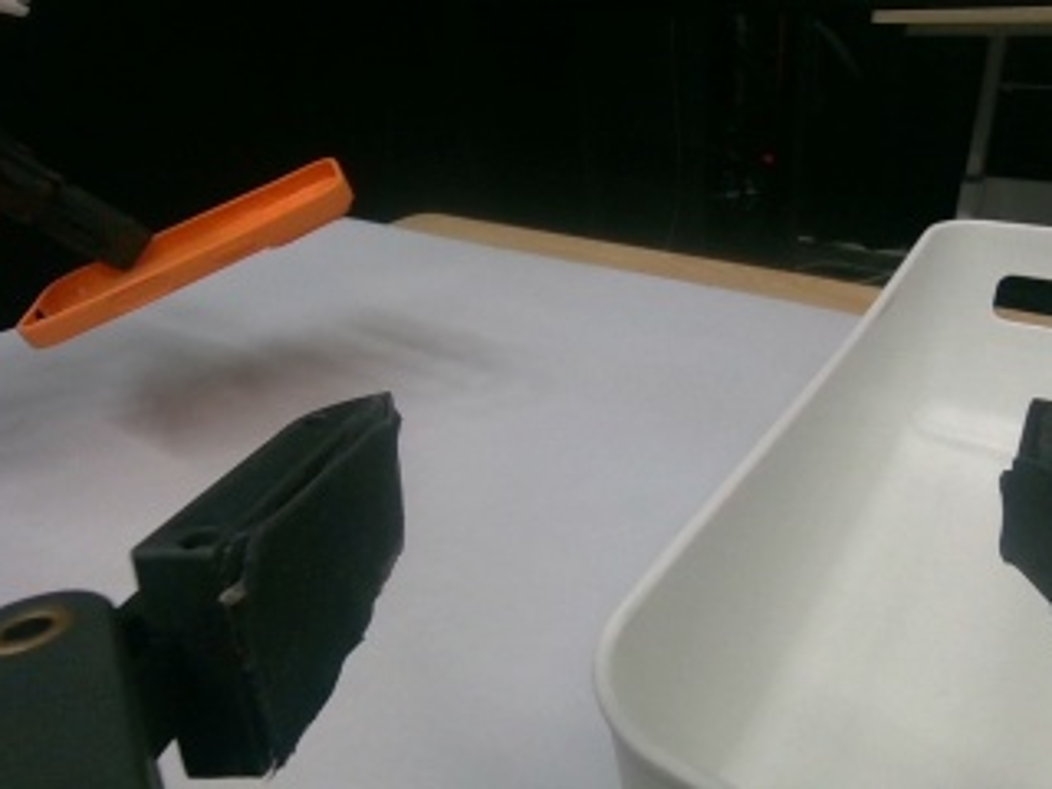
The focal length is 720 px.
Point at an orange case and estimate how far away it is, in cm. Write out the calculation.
Location: (294, 205)
Endpoints: (17, 329), (347, 181)
Size in the image = √((347 - 17)² + (329 - 181)²) = 362 px
Real size ≈ 15.4 cm
Depth = focal length · real size / size in the image = 720 · 15.4 / 362 = 30.6 cm
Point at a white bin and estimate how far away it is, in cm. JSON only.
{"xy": [833, 652], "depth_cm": 23.1}
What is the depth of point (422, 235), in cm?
62.5
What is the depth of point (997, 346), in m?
0.316
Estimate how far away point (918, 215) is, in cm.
197.1
